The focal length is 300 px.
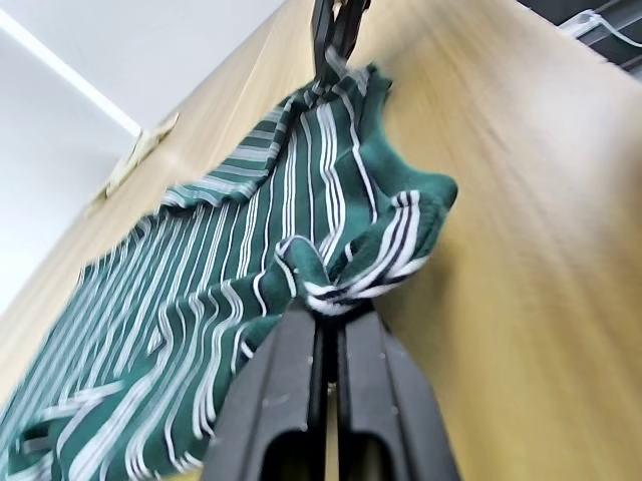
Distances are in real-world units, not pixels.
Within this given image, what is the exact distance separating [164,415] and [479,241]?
174mm

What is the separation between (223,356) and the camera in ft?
0.434

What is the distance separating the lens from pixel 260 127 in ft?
0.906

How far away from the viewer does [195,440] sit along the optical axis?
12.4 cm

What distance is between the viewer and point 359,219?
13.9 centimetres

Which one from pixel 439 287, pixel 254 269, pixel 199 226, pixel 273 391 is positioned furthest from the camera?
pixel 199 226

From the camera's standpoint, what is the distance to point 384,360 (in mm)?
64

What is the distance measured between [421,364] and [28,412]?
0.370 m

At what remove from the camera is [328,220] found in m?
0.153

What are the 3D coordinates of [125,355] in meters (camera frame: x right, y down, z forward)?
(-0.153, 0.073, 0.232)

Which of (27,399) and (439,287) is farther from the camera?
(27,399)

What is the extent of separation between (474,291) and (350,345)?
71 mm

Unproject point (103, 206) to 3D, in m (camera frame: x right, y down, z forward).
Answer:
(-0.524, -0.125, 0.717)

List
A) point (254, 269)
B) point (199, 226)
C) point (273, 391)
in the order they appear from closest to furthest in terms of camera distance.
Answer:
point (273, 391), point (254, 269), point (199, 226)

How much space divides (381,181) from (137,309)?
0.245 meters

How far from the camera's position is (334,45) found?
0.839 feet

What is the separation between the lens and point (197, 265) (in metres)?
0.248

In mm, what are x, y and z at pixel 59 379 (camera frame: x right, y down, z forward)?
(-248, 111, 281)

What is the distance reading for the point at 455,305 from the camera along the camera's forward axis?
0.384ft

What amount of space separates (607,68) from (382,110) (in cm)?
12.5

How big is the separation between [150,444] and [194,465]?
3.9cm

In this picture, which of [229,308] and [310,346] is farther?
[229,308]

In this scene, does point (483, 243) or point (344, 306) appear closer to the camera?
point (344, 306)
